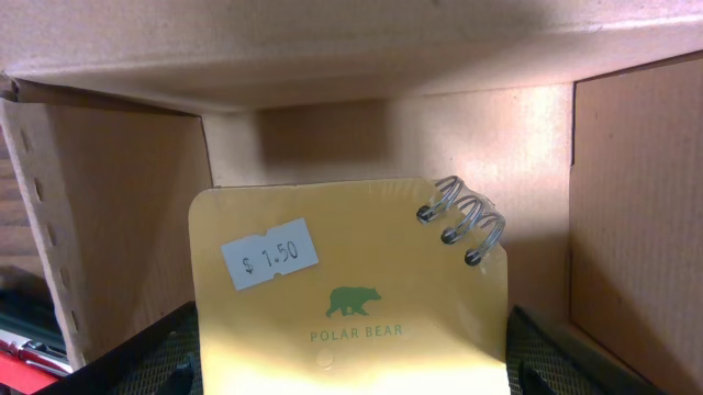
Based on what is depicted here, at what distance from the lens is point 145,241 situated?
112 millimetres

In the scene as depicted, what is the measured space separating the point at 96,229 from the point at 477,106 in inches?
6.33

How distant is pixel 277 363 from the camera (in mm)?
88

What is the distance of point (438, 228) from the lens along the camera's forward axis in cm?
9.1

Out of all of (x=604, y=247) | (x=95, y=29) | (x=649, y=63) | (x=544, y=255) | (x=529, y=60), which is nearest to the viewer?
(x=95, y=29)

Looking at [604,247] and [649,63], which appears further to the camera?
[604,247]

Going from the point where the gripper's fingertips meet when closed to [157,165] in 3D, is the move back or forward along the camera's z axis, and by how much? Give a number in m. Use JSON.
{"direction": "forward", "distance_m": 0.027}

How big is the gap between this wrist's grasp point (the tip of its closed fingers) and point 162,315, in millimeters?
66

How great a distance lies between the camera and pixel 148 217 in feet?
0.375

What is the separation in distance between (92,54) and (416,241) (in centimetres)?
8.0

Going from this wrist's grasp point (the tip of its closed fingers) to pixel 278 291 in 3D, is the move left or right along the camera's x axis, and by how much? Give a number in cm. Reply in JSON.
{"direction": "left", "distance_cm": 1.8}

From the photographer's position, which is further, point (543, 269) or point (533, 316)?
point (543, 269)

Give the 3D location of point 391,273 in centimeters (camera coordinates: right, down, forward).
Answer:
(0.9, 1.9, 9.0)

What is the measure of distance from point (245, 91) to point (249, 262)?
0.182 ft

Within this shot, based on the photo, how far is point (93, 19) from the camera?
6.7 centimetres

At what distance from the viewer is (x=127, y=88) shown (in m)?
0.087

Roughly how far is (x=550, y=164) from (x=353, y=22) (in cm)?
15.2

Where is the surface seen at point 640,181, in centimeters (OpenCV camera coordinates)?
(11.5, -0.7, 14.2)

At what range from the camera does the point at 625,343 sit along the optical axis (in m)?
0.160

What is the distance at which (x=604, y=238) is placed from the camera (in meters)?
0.165

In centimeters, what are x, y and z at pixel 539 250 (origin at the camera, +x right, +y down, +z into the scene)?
(10.0, 2.8, 19.1)

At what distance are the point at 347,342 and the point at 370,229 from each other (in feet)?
0.096

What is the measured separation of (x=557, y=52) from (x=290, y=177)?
12.1cm

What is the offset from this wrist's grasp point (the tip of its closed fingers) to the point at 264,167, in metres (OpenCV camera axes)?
(-0.043, -0.049, 0.079)

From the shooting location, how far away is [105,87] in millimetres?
83

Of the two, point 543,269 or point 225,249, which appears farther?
point 543,269

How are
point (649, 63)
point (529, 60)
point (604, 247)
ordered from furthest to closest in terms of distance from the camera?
point (604, 247) → point (649, 63) → point (529, 60)
